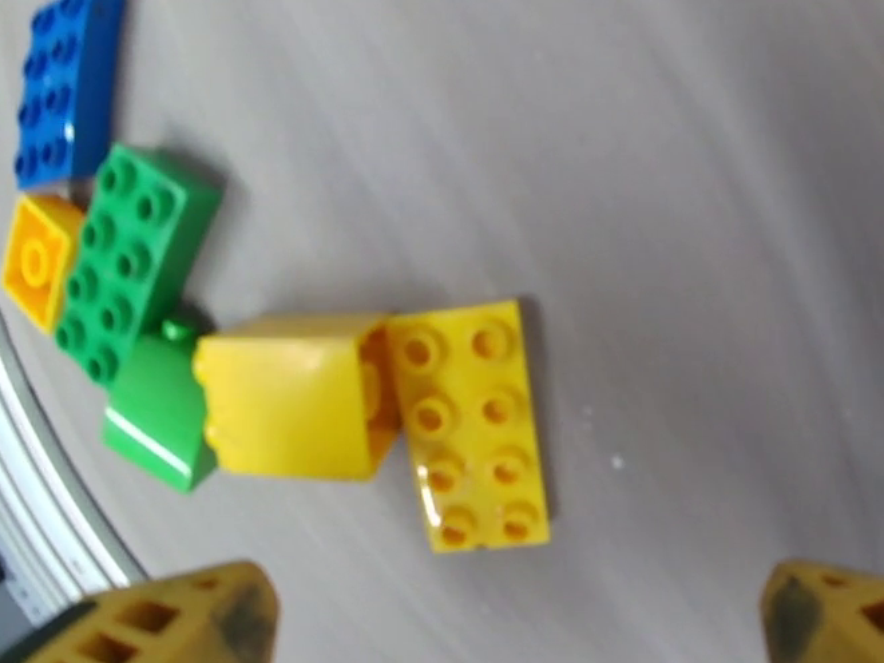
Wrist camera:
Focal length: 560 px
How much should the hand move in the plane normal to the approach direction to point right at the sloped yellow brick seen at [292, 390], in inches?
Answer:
2.0 inches to the left and 0.9 inches up
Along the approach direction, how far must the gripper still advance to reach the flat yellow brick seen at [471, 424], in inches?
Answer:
1.9 inches
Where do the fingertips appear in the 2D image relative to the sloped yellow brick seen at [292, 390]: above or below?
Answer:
Below
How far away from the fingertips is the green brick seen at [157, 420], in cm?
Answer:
9.9 centimeters
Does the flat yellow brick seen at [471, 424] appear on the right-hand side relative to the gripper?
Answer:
No
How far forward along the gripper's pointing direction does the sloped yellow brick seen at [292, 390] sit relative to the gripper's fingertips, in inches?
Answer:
1.3 inches
